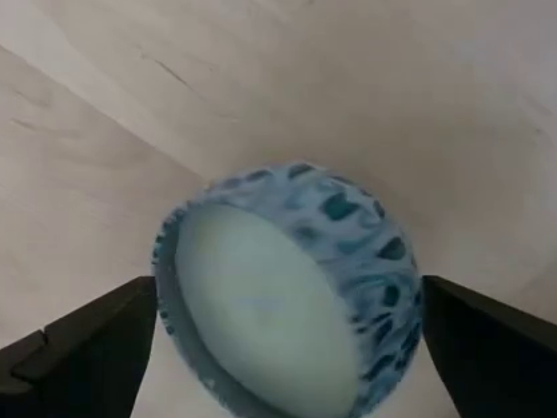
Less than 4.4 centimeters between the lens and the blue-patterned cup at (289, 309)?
No.

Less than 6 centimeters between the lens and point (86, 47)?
No.

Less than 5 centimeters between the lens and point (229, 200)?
No.

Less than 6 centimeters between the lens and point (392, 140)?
No.

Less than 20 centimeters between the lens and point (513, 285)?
Yes.

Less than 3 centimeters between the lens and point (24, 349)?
No.

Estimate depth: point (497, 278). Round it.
Around 13 centimeters.

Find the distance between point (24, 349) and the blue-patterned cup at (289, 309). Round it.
Around 6 centimeters.

